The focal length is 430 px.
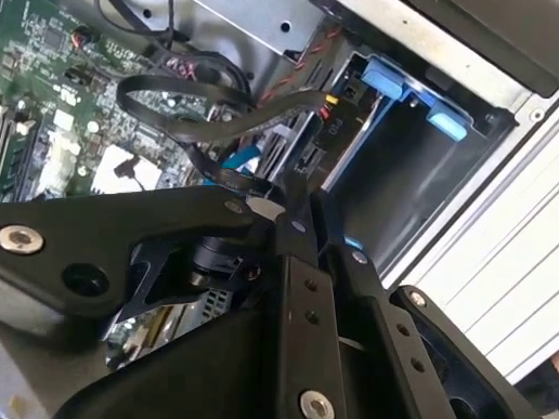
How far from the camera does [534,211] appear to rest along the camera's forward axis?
348 mm

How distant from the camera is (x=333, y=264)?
124mm

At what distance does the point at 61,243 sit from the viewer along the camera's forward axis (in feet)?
0.244

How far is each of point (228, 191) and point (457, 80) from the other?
9.7 cm

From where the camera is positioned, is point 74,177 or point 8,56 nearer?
point 8,56

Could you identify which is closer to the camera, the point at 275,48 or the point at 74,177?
the point at 275,48

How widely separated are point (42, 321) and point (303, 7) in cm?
19.4

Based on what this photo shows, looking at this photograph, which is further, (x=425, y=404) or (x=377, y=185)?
(x=377, y=185)

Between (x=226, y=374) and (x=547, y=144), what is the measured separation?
0.339m

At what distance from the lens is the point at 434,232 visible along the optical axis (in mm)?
187

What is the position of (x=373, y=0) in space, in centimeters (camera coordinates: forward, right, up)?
(14.6, 3.2, 7.1)

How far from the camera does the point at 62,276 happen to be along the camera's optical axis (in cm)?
7.0

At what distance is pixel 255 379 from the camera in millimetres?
75

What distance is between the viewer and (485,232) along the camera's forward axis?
1.186ft

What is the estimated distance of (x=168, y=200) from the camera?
101 millimetres

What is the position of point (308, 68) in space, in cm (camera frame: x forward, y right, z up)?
(21.2, 1.4, 6.9)

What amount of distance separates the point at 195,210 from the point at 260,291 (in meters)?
0.025
